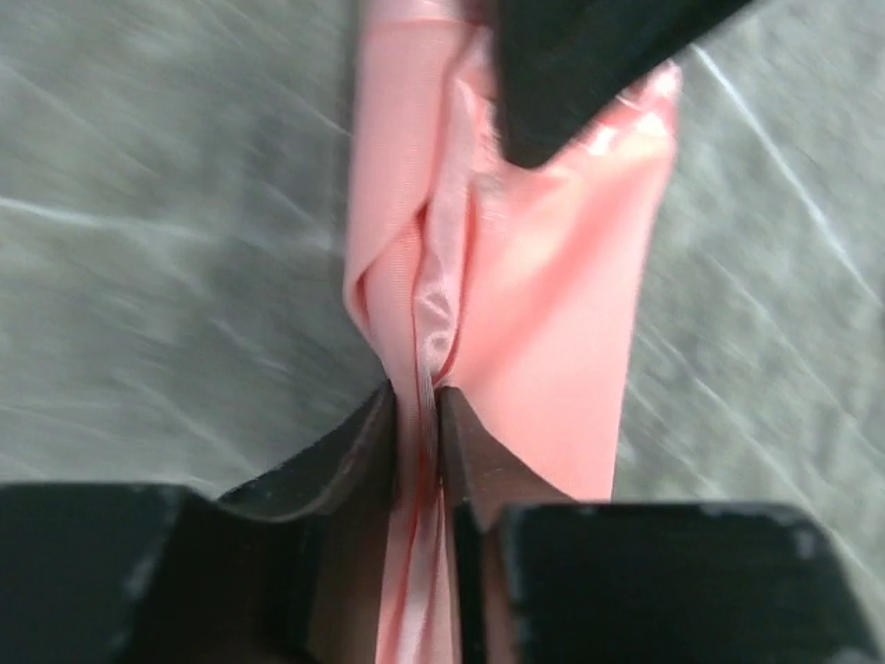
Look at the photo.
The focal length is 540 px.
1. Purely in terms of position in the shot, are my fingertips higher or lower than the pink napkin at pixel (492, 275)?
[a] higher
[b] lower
[b]
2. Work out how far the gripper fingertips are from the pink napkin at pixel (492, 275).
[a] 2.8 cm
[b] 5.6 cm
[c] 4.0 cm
[c]
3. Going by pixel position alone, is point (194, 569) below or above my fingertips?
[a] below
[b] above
[a]
